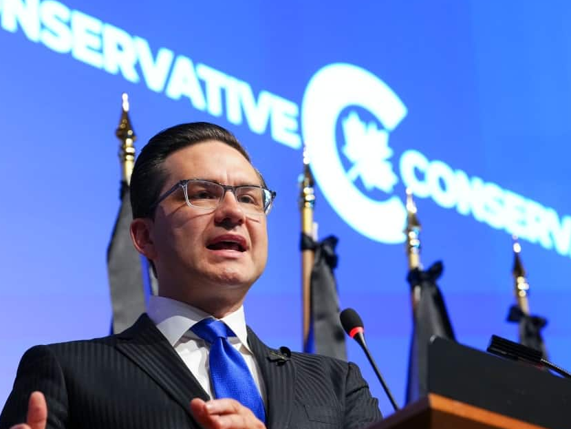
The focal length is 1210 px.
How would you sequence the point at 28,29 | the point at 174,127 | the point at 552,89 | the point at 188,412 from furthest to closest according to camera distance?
the point at 552,89
the point at 28,29
the point at 174,127
the point at 188,412

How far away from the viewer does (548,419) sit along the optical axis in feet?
4.17

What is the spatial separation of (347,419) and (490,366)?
0.93 metres

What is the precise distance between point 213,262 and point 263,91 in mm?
2652

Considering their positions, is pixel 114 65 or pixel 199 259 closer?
pixel 199 259

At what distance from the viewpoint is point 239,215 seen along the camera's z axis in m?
2.22

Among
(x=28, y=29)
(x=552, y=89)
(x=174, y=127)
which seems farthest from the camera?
(x=552, y=89)

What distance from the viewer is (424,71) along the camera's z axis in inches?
217

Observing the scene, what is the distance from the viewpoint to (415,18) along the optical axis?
18.3 ft

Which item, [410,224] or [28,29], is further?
[410,224]

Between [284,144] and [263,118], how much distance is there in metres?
0.18

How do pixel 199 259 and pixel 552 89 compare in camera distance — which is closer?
pixel 199 259

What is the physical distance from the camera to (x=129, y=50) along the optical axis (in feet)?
14.4

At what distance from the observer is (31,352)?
79.9 inches

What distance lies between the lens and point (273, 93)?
4809 mm

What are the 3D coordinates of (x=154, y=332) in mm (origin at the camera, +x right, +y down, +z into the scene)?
(-228, 206, 2102)

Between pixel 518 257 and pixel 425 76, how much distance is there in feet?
3.01

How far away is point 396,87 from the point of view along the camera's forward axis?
211 inches

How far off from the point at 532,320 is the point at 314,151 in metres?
1.19

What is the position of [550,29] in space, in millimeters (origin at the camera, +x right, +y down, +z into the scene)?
(1324, -922, 6115)

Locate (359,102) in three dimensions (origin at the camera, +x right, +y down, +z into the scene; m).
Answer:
(0.31, -0.47, 5.18)

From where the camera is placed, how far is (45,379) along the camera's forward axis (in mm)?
1978

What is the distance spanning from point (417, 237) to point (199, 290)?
2927mm
